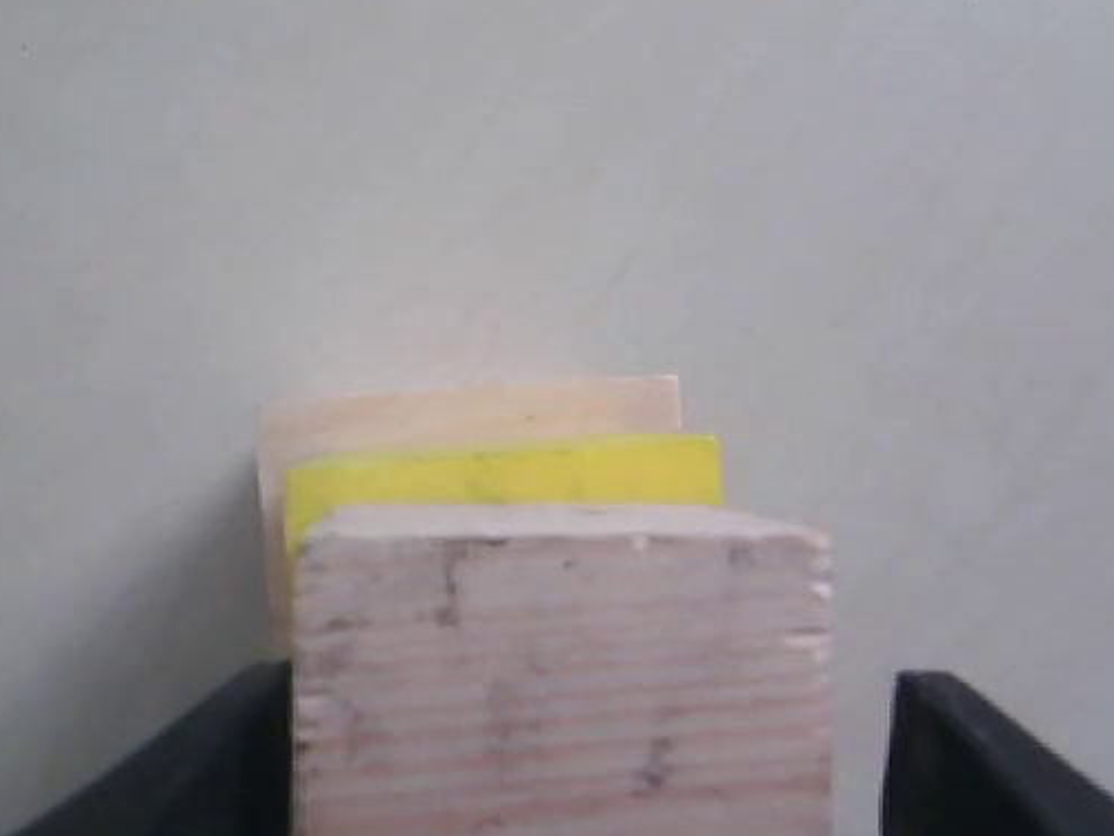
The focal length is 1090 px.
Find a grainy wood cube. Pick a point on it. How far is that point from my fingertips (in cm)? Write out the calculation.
Where the fingertips would meet: pixel (618, 747), depth ≈ 12.0 cm
Grainy wood cube: pixel (565, 705), depth ≈ 9.9 cm
Ahead = object depth - fingertip depth = 9.9 - 12.0 = -2.1 cm
Right of the fingertips ≈ -0.5 cm
Down from the fingertips ≈ -0.9 cm
Distance = sqrt(ahead^2 + right^2 + down^2) = sqrt((-2.1)^2 + (-0.5)^2 + (-0.9)^2) = 2.3 cm
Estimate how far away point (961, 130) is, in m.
0.307
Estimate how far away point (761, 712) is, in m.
0.103
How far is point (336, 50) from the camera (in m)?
0.277
